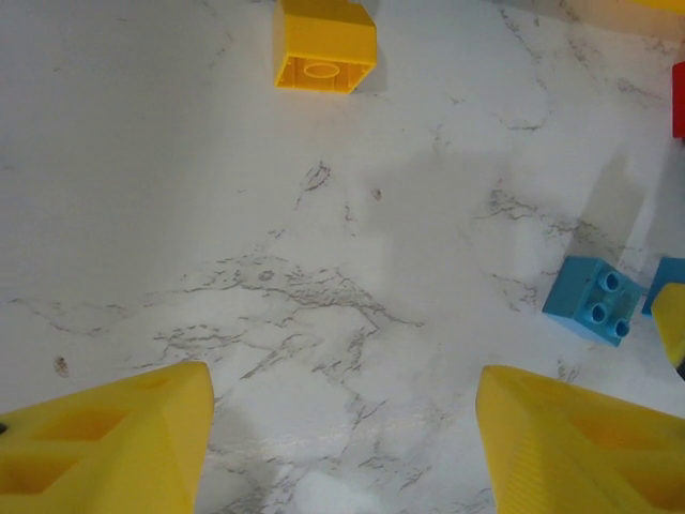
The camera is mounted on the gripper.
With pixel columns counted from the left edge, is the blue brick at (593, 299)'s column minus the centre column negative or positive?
positive
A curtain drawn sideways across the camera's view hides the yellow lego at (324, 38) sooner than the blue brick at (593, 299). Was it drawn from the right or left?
left
